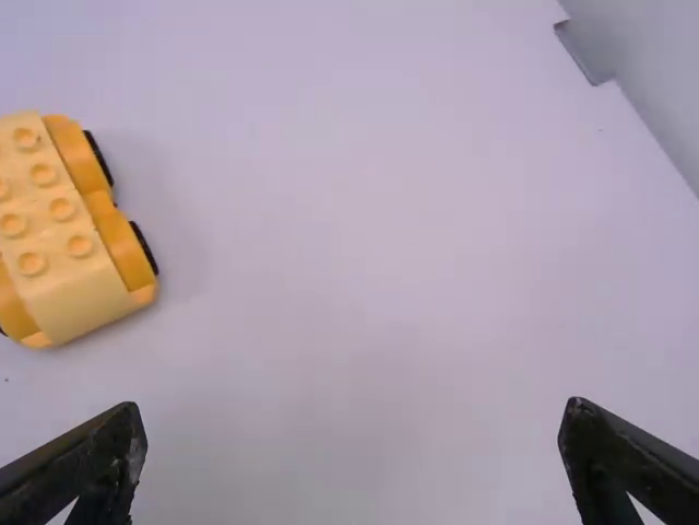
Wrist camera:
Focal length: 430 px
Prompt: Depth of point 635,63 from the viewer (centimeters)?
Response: 37.5 centimetres

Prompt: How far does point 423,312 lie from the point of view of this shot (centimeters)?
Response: 24.2 centimetres

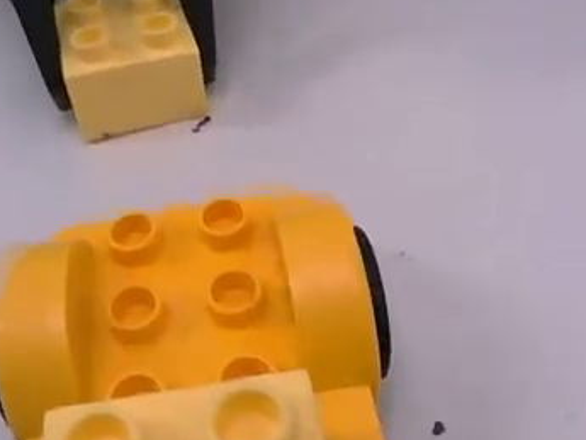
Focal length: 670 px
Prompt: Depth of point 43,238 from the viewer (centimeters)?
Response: 14.7 centimetres

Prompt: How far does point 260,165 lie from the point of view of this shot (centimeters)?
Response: 15.8 centimetres

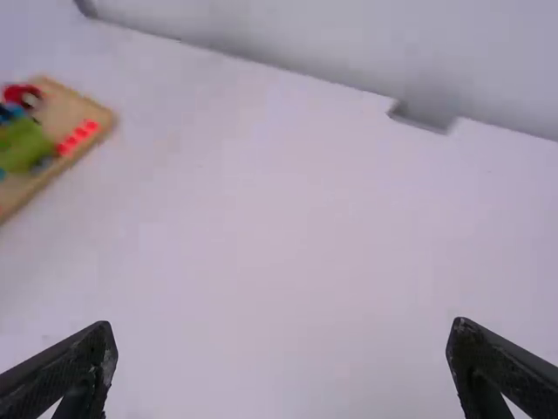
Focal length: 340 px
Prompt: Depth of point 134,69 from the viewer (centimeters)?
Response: 55.0 centimetres

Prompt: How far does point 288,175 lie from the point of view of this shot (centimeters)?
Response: 35.0 centimetres

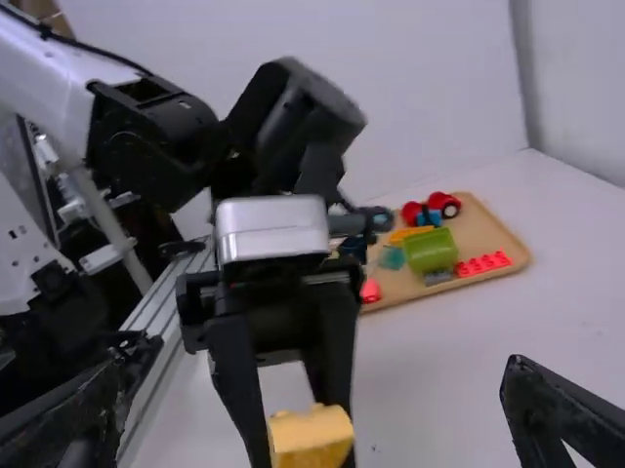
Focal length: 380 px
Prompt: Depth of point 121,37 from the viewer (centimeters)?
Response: 69.1 centimetres

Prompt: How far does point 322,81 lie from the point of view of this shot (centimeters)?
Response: 24.3 centimetres

